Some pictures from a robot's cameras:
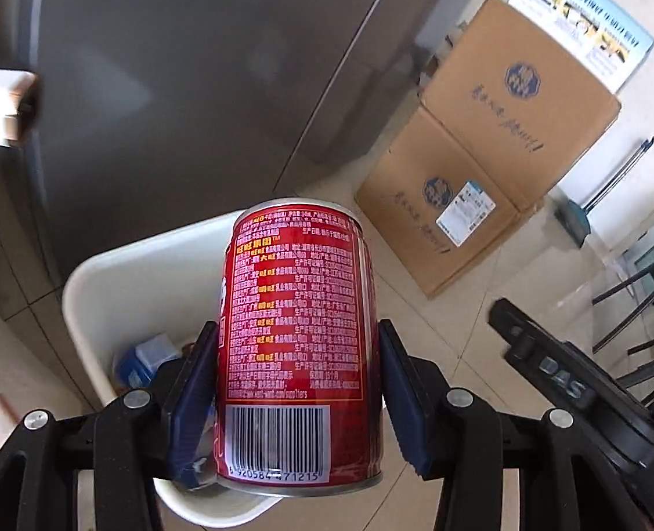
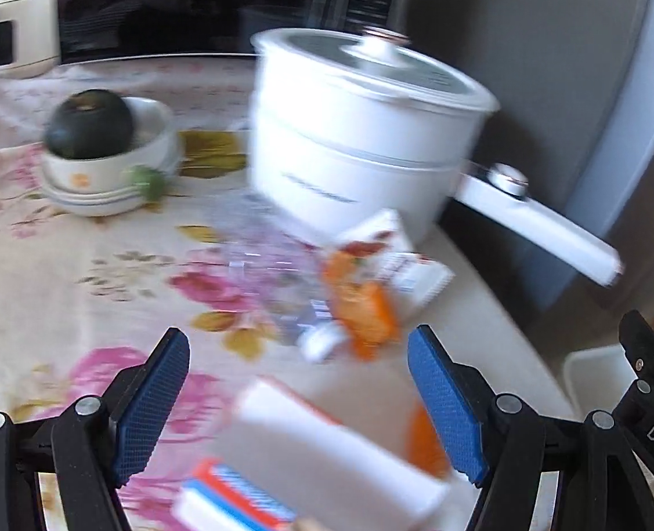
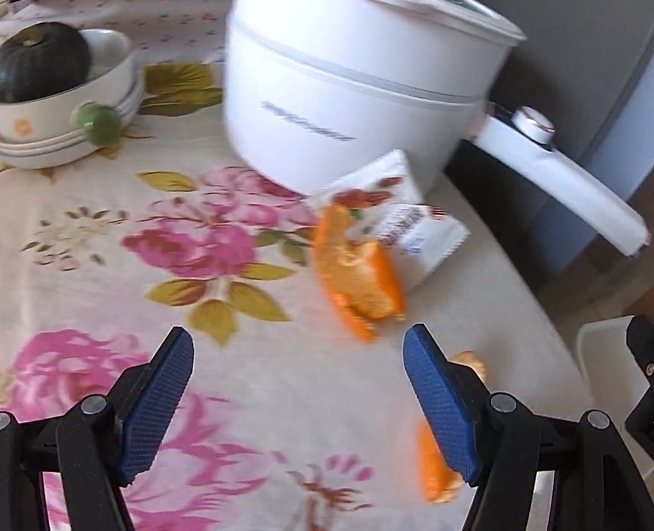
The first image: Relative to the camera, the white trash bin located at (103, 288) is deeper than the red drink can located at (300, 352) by sixteen centimetres.
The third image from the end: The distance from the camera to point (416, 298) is seventy-nine centimetres.
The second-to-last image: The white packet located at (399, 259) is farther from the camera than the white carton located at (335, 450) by fourteen centimetres.
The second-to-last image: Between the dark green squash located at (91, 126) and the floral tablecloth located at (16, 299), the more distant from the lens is the dark green squash.
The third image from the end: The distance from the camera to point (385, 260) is eighty-one centimetres.
